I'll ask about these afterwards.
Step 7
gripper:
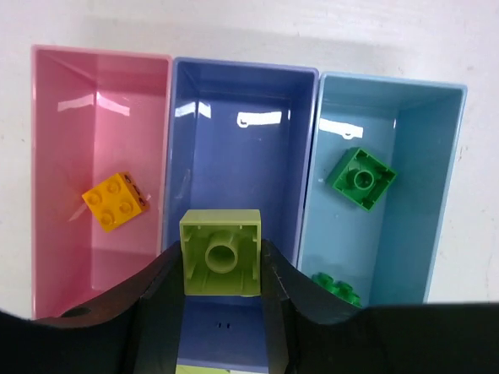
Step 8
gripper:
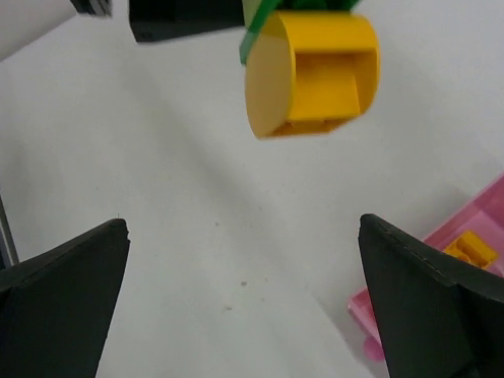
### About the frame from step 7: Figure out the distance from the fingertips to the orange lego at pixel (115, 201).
114 millimetres.

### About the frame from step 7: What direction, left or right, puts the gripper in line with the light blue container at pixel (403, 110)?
Right.

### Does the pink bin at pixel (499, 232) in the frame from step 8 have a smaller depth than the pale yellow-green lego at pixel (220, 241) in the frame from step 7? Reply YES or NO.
NO.

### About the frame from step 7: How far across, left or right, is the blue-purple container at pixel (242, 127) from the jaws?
11 millimetres right.

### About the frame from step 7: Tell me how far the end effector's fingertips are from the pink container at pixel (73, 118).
138 millimetres.

